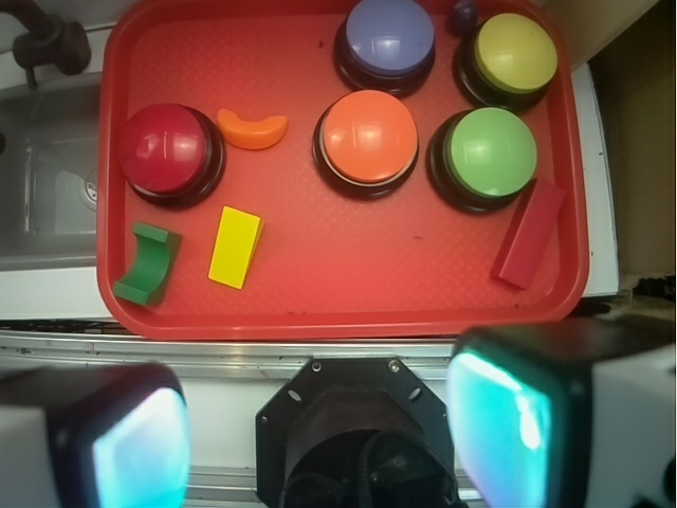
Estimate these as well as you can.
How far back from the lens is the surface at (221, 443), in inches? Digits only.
10.9
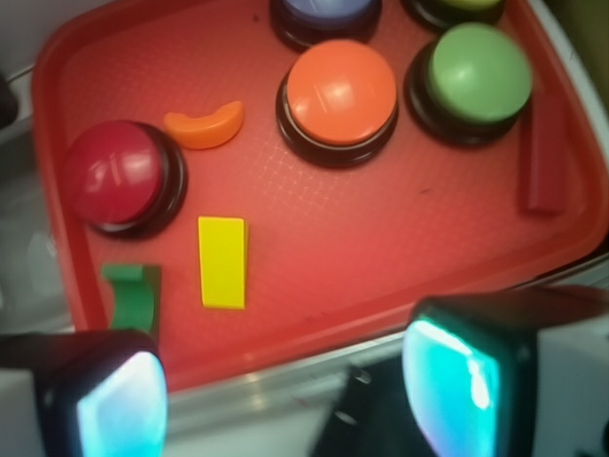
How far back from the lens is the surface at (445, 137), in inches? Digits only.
9.2
